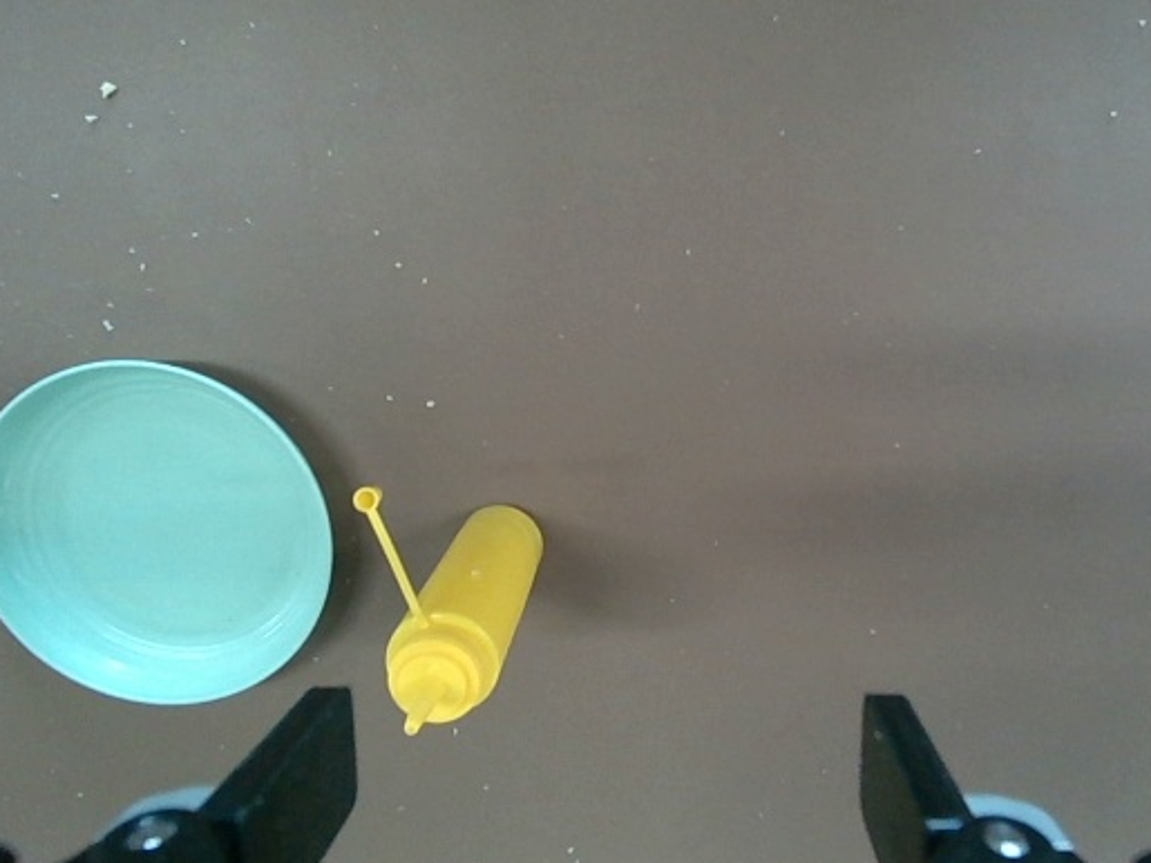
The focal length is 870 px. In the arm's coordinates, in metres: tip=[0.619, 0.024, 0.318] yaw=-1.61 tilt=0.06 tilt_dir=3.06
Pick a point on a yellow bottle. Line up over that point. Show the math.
Yellow bottle: pixel (448, 649)
Where the gripper would land: (650, 402)
Error right in the picture ≈ -0.080 m
Error up in the picture ≈ -0.073 m
Picture right, in the arm's axes = (cos(yaw), sin(yaw)) = (cos(-1.61), sin(-1.61)) = (-0.039, -0.999)
Picture up, in the arm's axes = (-sin(yaw), cos(yaw)) = (0.999, -0.039)
Move = error right × picture right + error up × picture up = -0.080 × (-0.039, -0.999) + (-0.073) × (0.999, -0.039) = (-0.070, 0.083) m
New position = tip + move = (0.619, 0.024) + (-0.070, 0.083) = (0.549, 0.107) m
Length of the move = √((-0.070)² + 0.083²) = 0.109 m
Lined up before the move (within 0.02 m)? 0.109 ≥ 0.02, so no
